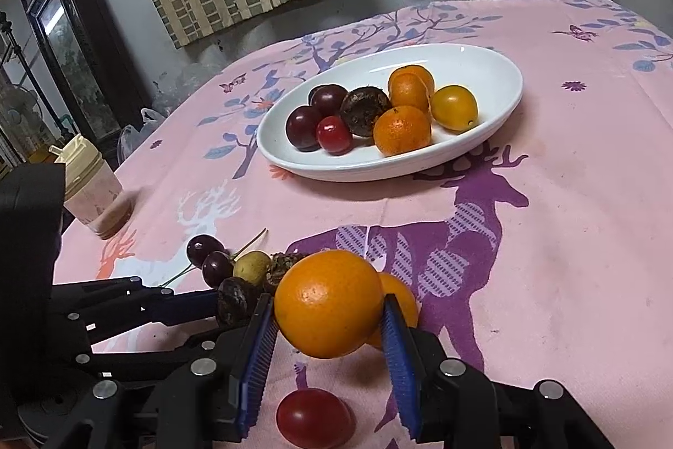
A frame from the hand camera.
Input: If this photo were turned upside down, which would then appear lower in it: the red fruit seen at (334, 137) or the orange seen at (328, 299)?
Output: the red fruit
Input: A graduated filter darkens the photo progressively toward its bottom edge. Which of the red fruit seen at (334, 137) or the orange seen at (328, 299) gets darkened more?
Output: the orange
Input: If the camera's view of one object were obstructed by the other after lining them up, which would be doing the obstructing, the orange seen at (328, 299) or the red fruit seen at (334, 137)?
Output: the orange
